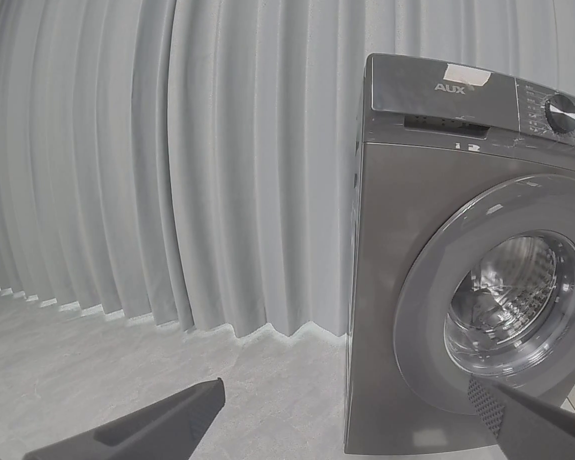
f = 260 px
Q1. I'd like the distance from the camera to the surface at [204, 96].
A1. 87.1 cm

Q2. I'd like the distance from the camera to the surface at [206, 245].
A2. 101.7 cm

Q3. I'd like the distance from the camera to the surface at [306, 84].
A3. 80.7 cm

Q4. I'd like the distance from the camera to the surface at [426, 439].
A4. 43.6 cm

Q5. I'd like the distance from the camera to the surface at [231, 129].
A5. 87.5 cm

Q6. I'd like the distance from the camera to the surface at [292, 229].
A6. 93.1 cm

